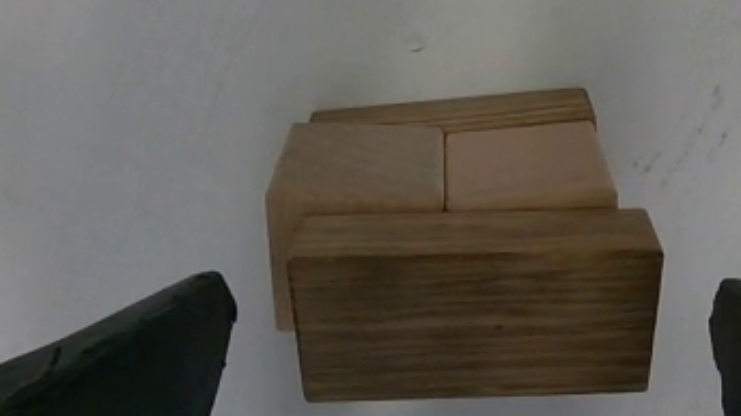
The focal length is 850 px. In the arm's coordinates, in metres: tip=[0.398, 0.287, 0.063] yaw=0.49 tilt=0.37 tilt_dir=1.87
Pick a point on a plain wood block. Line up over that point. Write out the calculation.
Plain wood block: at (425, 304)
Going straight down, the gripper lands at: (467, 292)
Offset right in the image ≈ -0.007 m
Offset up in the image ≈ 0.006 m
Image right, in the arm's axes = (cos(yaw), sin(yaw)) = (cos(0.49), sin(0.49)) = (0.882, 0.471)
Image up, in the arm's axes = (-sin(yaw), cos(yaw)) = (-0.471, 0.882)
Move = offset right × image right + offset up × image up = -0.007 × (0.882, 0.471) + 0.006 × (-0.471, 0.882) = (-0.009, 0.002) m
Goal = tip + move = (0.398, 0.287) + (-0.009, 0.002) = (0.389, 0.289) m
Length of the move = √((-0.009)² + 0.002²) = 0.009 m
Already lined up (within 0.02 m)? 0.009 < 0.02, so yes
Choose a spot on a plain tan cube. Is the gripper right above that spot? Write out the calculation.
Plain tan cube: at (520, 169)
Going straight down, the gripper lands at: (467, 292)
Offset right in the image ≈ 0.011 m
Offset up in the image ≈ 0.017 m
Image right, in the arm's axes = (cos(yaw), sin(yaw)) = (cos(0.49), sin(0.49)) = (0.882, 0.471)
Image up, in the arm's axes = (-sin(yaw), cos(yaw)) = (-0.471, 0.882)
Move = offset right × image right + offset up × image up = 0.011 × (0.882, 0.471) + 0.017 × (-0.471, 0.882) = (0.002, 0.020) m
Goal = tip + move = (0.398, 0.287) + (0.002, 0.020) = (0.400, 0.307) m
Length of the move = √(0.002² + 0.020²) = 0.02010 m
Lined up (within 0.02 m)? 0.02010 ≥ 0.02, so no
